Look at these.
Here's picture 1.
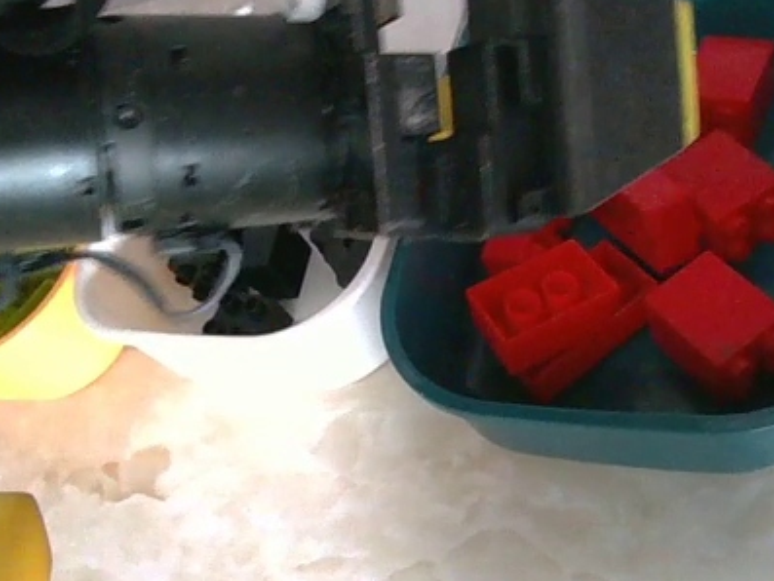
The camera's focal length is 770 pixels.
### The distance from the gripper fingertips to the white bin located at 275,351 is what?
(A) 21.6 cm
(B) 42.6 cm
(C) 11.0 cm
A

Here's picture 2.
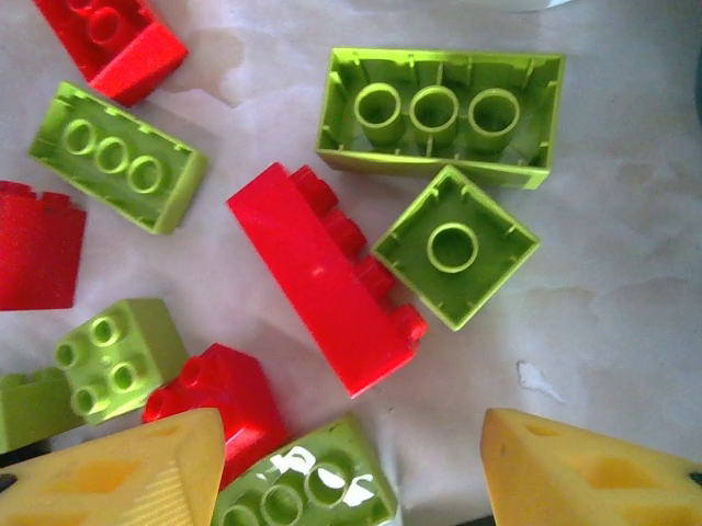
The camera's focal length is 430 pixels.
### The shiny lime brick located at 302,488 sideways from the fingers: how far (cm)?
1.5 cm to the left

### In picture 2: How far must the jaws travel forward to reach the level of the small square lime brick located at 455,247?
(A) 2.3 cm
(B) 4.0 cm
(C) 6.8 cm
B

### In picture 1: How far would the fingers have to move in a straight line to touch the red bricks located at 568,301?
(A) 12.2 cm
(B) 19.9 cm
B

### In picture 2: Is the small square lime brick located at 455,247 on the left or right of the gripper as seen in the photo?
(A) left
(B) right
B

